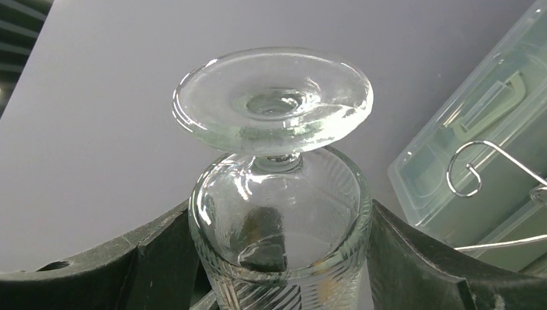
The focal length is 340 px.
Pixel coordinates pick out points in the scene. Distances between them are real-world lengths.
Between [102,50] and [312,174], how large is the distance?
656 mm

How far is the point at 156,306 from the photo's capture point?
0.299ft

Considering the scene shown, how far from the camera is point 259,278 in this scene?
0.335 feet

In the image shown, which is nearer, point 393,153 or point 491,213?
point 491,213

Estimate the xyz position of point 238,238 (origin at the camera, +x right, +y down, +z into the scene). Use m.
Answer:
(-0.011, 0.026, 0.107)

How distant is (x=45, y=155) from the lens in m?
0.687

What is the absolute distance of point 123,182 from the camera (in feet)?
2.308

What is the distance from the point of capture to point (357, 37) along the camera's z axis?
2.090 feet

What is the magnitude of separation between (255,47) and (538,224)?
552 mm

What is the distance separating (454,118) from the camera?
528 millimetres

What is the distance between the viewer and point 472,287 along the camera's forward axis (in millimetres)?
49

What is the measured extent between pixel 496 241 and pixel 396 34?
1.340ft

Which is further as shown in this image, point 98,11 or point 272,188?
point 98,11

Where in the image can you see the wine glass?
(276, 209)

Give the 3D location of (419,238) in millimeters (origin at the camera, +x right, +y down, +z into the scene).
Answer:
(41, 23, 92)

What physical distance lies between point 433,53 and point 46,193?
2.711 ft

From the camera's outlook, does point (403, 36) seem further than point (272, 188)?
Yes

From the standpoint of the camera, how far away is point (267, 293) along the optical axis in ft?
0.345
